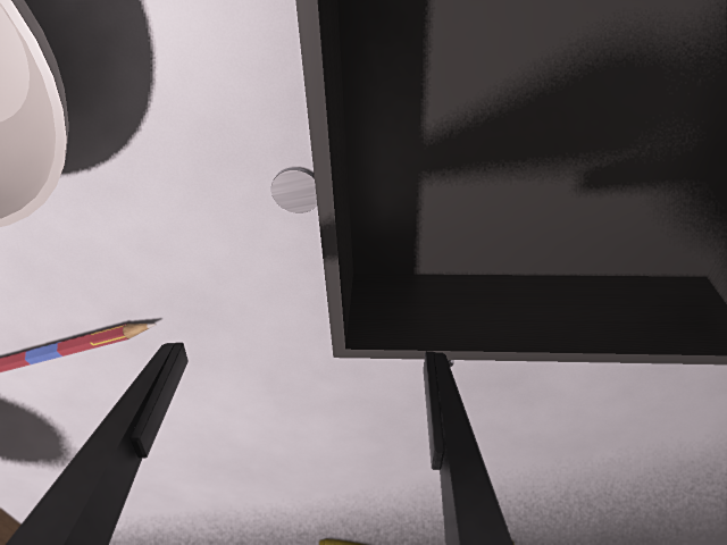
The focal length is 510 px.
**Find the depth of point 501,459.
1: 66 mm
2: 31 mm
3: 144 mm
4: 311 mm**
4

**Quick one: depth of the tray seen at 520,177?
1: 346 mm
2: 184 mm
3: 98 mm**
2

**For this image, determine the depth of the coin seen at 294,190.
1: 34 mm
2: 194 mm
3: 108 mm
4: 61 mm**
2

